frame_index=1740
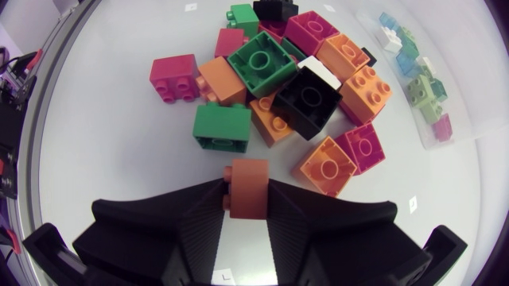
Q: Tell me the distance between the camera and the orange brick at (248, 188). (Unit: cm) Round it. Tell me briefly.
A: Maybe 9 centimetres.
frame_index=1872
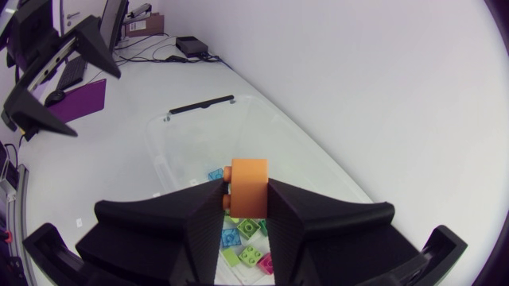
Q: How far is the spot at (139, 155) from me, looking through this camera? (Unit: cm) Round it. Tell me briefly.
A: About 37 centimetres.
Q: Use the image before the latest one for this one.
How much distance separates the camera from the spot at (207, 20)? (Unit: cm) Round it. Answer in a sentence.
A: I'd estimate 17 centimetres.
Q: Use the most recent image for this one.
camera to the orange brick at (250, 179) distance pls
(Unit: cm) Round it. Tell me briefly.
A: About 9 centimetres from the camera.
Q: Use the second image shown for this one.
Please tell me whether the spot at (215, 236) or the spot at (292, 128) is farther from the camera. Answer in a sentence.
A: The spot at (292, 128), it's more distant.
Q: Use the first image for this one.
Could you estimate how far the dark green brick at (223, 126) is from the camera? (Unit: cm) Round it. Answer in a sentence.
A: It's about 10 centimetres away.
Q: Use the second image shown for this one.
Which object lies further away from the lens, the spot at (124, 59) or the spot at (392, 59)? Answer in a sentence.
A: The spot at (124, 59) is farther.
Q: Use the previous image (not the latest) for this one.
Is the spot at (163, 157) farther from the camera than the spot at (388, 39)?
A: No.
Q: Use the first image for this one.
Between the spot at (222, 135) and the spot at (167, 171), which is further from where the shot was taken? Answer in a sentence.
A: The spot at (167, 171) sits farther back.
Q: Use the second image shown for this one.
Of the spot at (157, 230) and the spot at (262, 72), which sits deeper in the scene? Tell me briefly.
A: Probably the spot at (262, 72).
